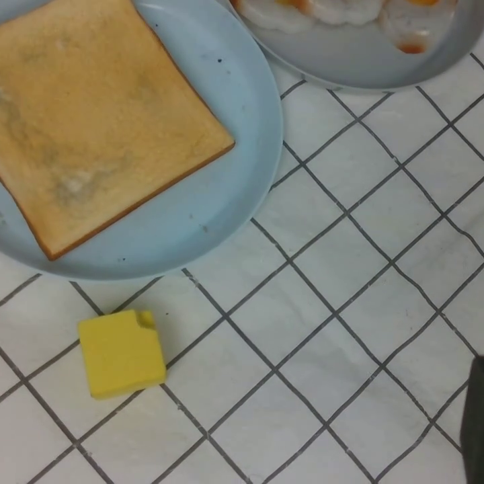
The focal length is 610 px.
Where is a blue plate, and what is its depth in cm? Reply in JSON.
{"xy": [185, 220], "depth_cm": 34.0}
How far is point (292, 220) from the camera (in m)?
0.353
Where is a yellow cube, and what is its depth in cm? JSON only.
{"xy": [123, 358], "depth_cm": 28.5}
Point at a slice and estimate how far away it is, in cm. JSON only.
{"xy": [63, 91], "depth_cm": 31.9}
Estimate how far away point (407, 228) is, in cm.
36.7
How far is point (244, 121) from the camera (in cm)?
36.2
